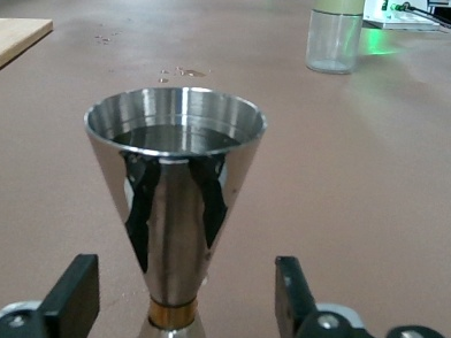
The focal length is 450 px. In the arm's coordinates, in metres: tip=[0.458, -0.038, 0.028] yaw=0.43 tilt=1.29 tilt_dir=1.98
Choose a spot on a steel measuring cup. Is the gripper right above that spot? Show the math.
Steel measuring cup: at (173, 215)
Going straight down, the gripper lands at: (187, 274)
Offset right in the image: about -0.002 m
Offset up in the image: about -0.042 m, ignoring height (the point only appears above the landing spot because of the viewpoint)
Image right, in the arm's axes = (cos(yaw), sin(yaw)) = (cos(0.43), sin(0.43)) = (0.909, 0.417)
Image up, in the arm's axes = (-sin(yaw), cos(yaw)) = (-0.417, 0.909)
Move = offset right * image right + offset up * image up = -0.002 * (0.909, 0.417) + (-0.042) * (-0.417, 0.909) = (0.016, -0.039) m
Goal = tip + move = (0.458, -0.038) + (0.016, -0.039) = (0.474, -0.077) m
Distance to move = sqrt(0.016^2 + (-0.039)^2) = 0.042 m
Lined up (within 0.02 m)? 0.042 >= 0.02, so no
